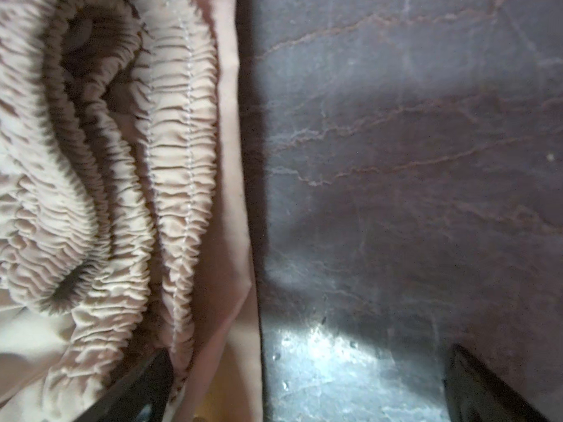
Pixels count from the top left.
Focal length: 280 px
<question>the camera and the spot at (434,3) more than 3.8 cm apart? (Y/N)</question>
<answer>Y.</answer>
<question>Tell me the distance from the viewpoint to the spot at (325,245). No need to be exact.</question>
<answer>I'd estimate 11 cm.</answer>
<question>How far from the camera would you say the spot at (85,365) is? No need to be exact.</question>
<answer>About 10 cm.</answer>
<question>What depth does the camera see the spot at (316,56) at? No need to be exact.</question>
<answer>10 cm or so.</answer>
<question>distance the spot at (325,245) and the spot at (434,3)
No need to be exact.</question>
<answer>The distance is about 8 cm.</answer>
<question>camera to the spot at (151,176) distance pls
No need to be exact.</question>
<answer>Somewhere near 10 cm.</answer>
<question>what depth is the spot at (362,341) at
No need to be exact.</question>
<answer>Its depth is about 10 cm.</answer>
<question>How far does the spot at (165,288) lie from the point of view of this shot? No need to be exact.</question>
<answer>I'd estimate 10 cm.</answer>
